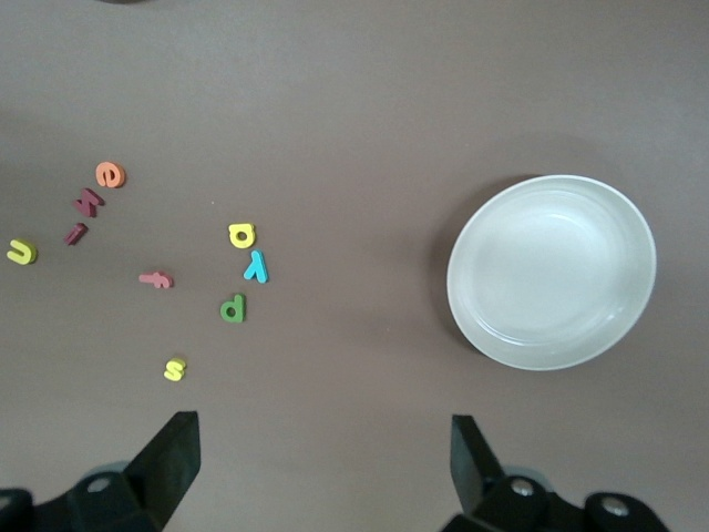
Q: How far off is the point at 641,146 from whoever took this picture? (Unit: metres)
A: 0.400
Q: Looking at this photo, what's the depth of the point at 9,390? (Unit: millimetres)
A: 522
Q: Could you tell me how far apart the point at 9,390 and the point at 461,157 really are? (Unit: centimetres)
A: 59.8
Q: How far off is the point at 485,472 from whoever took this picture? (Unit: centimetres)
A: 11.4
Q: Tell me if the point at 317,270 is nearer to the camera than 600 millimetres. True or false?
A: True
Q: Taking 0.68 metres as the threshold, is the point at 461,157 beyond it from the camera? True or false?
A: False
